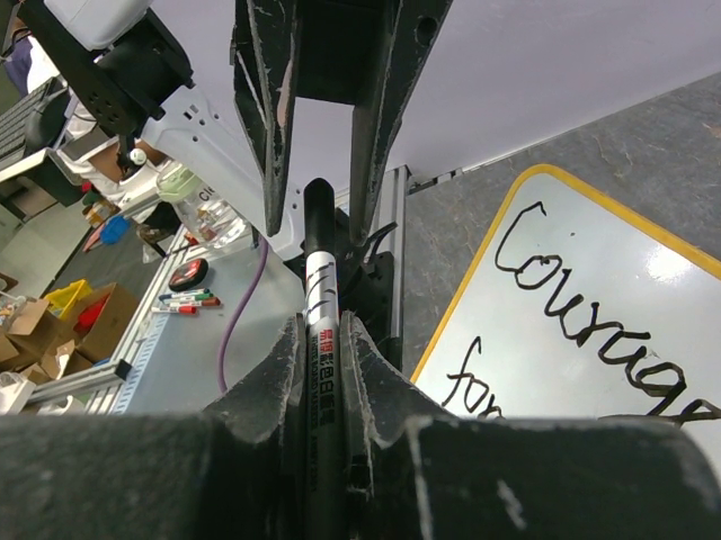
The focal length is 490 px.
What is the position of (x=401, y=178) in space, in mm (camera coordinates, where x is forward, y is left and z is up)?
(803, -66, 150)

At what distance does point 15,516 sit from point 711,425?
25.0 centimetres

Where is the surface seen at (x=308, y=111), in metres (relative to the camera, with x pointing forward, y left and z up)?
(0.770, 0.084, 0.251)

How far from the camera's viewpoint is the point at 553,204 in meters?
0.297

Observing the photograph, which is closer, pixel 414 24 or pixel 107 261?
pixel 414 24

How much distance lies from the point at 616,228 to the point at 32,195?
256.45 inches

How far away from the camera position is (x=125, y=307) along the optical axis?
2.750 meters

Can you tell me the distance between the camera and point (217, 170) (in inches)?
17.94

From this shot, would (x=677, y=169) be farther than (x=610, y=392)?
Yes

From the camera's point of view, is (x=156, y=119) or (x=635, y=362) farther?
(x=156, y=119)

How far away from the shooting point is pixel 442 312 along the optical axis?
1.854 ft

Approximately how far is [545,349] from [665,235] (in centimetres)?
8.9

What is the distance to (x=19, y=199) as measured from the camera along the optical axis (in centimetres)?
532.0

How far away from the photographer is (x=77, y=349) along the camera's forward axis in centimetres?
242.7

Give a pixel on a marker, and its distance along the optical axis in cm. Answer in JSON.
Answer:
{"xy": [319, 282], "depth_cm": 15.4}

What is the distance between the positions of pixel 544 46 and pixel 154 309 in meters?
0.784

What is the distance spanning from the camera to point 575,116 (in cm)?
73.6

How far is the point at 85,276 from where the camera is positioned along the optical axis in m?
3.802
